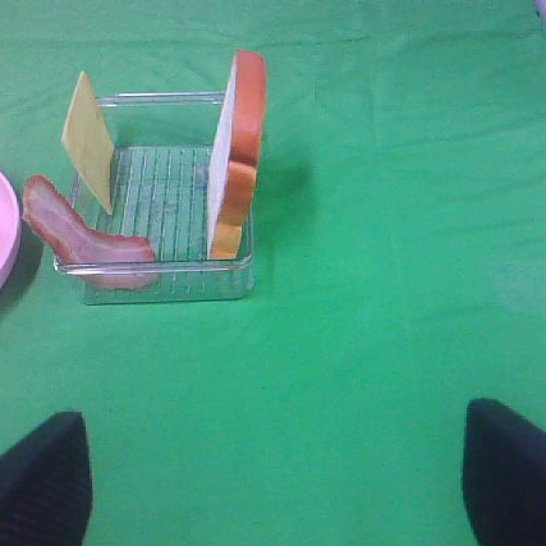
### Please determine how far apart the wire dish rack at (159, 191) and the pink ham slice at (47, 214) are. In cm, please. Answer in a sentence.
The actual distance between the wire dish rack at (159, 191) and the pink ham slice at (47, 214) is close to 12.9 cm.

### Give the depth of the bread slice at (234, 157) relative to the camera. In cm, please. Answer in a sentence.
The depth at the bread slice at (234, 157) is 40.6 cm.

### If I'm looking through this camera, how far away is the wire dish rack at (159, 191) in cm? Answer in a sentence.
The wire dish rack at (159, 191) lies at roughly 53.5 cm from the camera.

